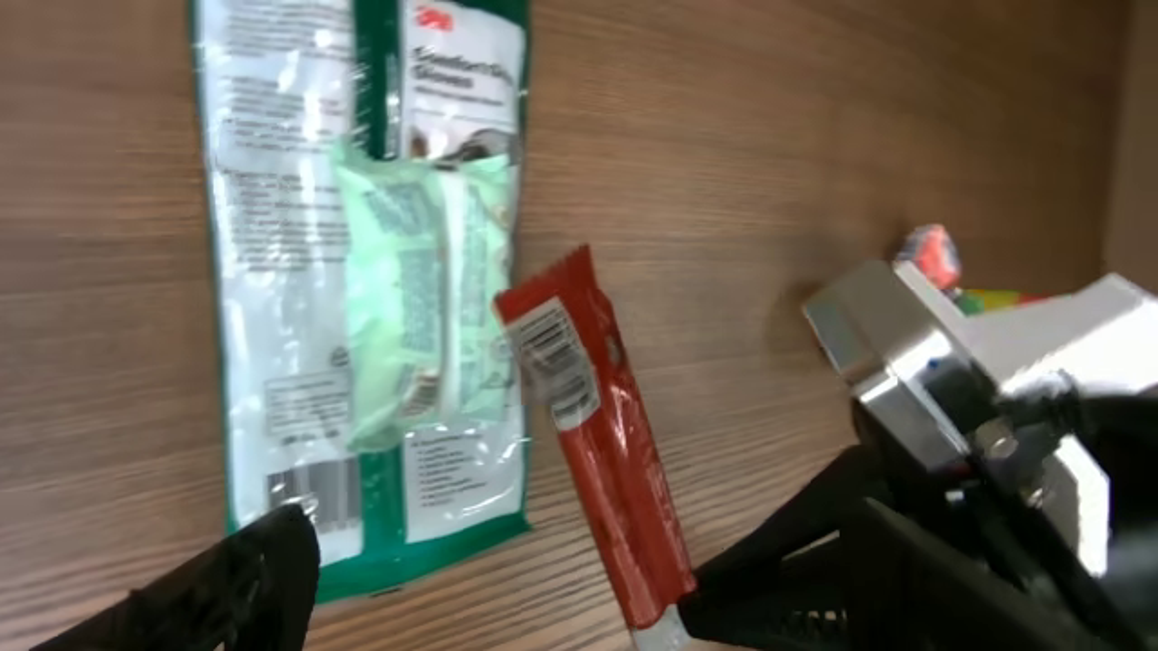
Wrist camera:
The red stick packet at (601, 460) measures 0.026 m across.
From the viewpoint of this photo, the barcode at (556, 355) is 0.152 m away.
